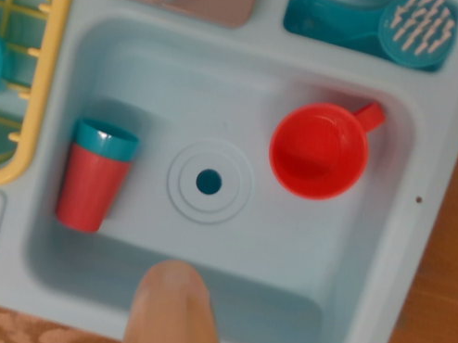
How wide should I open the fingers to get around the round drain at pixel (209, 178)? ~58 millimeters
